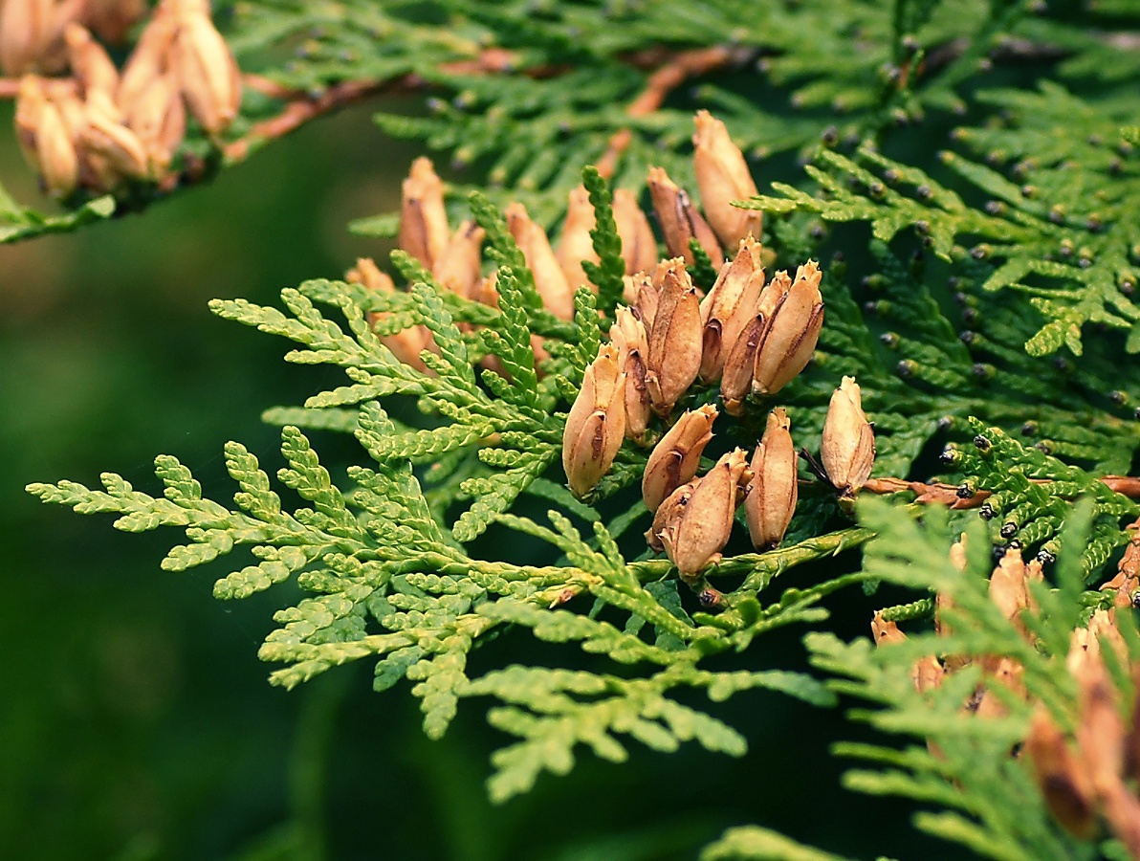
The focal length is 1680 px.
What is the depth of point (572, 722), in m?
0.105
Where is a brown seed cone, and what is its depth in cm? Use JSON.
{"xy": [674, 342], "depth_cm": 12.1}
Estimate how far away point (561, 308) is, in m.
0.140
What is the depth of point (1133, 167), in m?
0.147
